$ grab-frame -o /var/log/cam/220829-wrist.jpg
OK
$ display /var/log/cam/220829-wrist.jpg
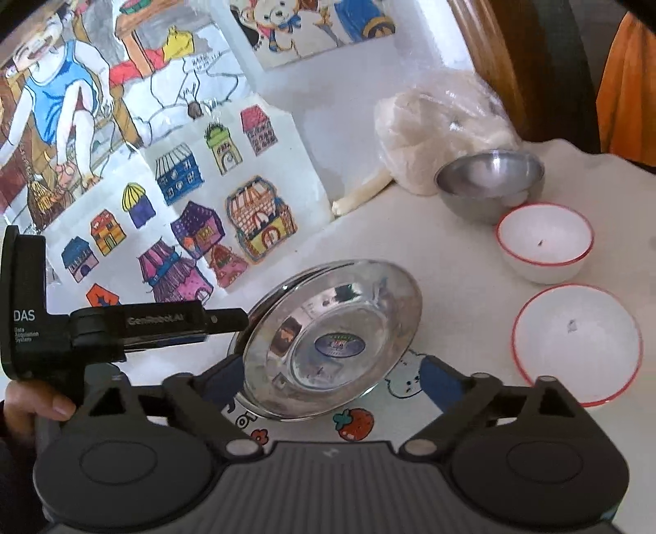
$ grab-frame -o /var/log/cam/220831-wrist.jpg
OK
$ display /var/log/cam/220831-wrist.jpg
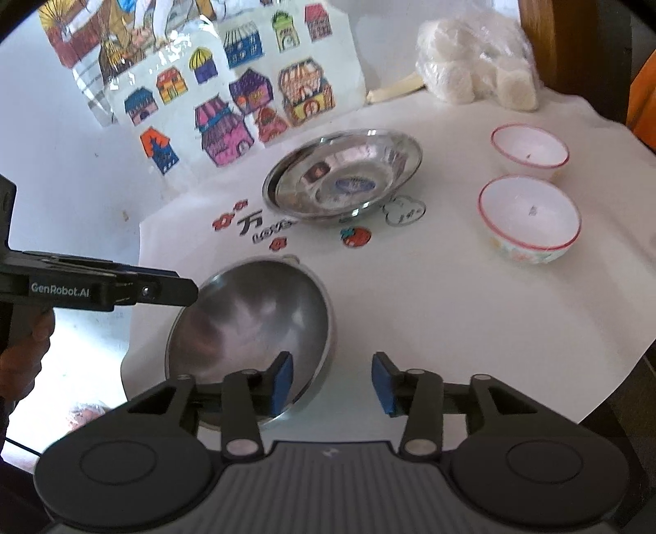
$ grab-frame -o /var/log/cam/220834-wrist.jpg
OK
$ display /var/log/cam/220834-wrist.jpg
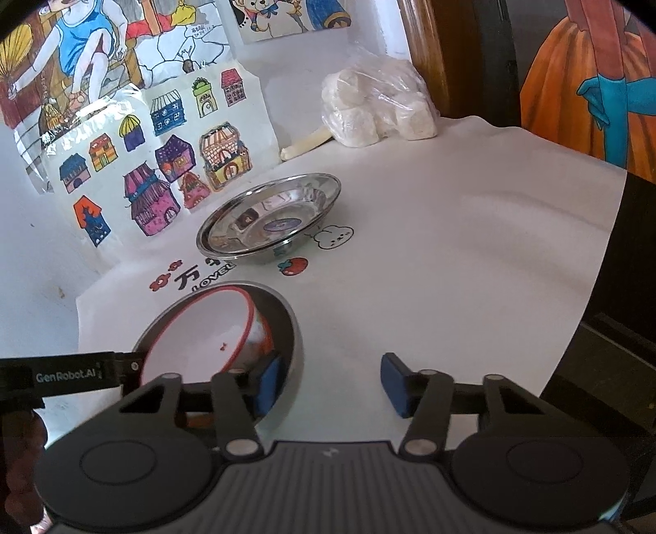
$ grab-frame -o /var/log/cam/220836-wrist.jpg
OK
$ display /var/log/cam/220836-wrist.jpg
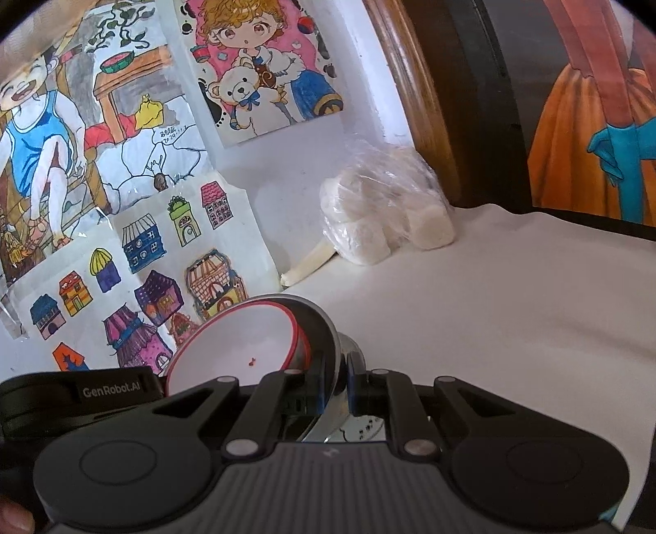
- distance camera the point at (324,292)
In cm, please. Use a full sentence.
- The z-distance from the camera to the point at (324,292) is 43.6 centimetres.
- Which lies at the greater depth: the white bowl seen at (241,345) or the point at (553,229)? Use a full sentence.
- Comparing the white bowl seen at (241,345) with the point at (553,229), the object at greater depth is the point at (553,229).
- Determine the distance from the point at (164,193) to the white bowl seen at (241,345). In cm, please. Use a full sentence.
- The actual distance between the point at (164,193) and the white bowl seen at (241,345) is close to 27.9 centimetres.
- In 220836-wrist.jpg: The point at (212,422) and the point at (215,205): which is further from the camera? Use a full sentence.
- Checking the point at (212,422) against the point at (215,205), the farther from the camera turns out to be the point at (215,205).
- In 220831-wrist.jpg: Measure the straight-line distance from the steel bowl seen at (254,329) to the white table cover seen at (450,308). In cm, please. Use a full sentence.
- In the real scene, the steel bowl seen at (254,329) and the white table cover seen at (450,308) are separated by 13.7 centimetres, point to point.
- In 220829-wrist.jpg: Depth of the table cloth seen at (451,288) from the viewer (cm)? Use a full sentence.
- The depth at the table cloth seen at (451,288) is 25.2 centimetres.
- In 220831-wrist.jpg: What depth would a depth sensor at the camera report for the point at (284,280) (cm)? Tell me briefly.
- The point at (284,280) is at a depth of 18.1 centimetres.
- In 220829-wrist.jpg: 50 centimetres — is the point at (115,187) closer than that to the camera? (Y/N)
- Y
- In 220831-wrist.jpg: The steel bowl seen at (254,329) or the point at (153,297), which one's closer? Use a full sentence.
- Comparing the point at (153,297) with the steel bowl seen at (254,329), the nearer to the camera is the point at (153,297).
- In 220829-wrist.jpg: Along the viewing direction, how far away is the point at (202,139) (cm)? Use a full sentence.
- The picture puts the point at (202,139) at a depth of 31.5 centimetres.
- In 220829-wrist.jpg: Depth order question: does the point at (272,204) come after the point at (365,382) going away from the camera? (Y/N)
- Y
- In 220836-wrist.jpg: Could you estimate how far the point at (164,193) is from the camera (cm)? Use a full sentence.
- From the lens, the point at (164,193) is about 33.9 centimetres away.
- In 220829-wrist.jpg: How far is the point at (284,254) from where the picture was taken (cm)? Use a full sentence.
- The camera's distance to the point at (284,254) comes out to 41.1 centimetres.
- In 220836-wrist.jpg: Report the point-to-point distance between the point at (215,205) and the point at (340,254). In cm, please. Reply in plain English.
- Straight-line distance, the point at (215,205) to the point at (340,254): 21.8 centimetres.
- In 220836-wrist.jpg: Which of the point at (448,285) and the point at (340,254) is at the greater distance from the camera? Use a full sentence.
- Of the point at (448,285) and the point at (340,254), the more remote from the camera is the point at (340,254).
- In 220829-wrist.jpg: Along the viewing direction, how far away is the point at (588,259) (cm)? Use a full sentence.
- In camera coordinates, the point at (588,259) has a depth of 19.7 centimetres.
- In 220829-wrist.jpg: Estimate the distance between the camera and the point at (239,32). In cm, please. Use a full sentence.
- The distance between the lens and the point at (239,32) is 27.5 centimetres.
